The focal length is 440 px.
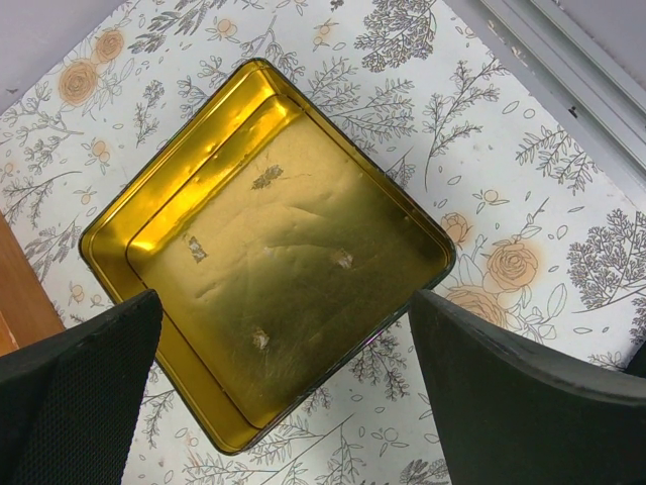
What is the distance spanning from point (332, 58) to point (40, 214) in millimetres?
264

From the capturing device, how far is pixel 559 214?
26.5 cm

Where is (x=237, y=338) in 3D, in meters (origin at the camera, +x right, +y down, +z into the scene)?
(-0.058, 0.065, 0.291)

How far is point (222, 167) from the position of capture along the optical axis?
1.008ft

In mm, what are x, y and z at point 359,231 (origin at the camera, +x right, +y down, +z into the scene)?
(23, -7, 283)

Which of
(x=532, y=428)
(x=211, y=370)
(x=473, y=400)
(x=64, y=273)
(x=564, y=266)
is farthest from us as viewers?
(x=64, y=273)

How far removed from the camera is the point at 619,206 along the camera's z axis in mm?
259

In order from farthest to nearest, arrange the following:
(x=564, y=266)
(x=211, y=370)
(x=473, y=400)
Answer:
(x=211, y=370)
(x=564, y=266)
(x=473, y=400)

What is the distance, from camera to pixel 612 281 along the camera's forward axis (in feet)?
0.837

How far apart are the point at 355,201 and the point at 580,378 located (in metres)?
0.216

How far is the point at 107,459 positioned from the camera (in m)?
0.101

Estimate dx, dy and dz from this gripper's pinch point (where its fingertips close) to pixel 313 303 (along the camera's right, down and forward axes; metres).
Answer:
(0.006, 0.020, 0.135)

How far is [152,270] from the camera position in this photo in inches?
12.21

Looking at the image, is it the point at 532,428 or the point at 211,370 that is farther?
the point at 211,370

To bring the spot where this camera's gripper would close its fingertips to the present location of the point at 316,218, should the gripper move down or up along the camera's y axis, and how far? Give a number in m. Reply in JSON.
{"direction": "up", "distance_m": 0.036}

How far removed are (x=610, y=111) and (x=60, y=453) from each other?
1.088 feet

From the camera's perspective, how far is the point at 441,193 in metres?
0.280

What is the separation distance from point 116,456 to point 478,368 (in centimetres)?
9.2

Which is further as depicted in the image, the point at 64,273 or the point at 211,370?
the point at 64,273

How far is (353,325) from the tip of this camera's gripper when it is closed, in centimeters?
13.5

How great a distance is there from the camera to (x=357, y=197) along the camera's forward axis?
0.286 meters

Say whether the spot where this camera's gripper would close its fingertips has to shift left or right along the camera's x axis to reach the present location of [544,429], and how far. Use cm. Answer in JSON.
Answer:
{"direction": "right", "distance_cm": 5.0}

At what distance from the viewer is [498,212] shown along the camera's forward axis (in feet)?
0.891

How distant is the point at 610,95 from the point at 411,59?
0.125m

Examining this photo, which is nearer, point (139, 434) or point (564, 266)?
point (564, 266)

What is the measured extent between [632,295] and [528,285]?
0.052m

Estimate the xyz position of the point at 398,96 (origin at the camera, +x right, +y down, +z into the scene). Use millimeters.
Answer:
(49, -96, 293)
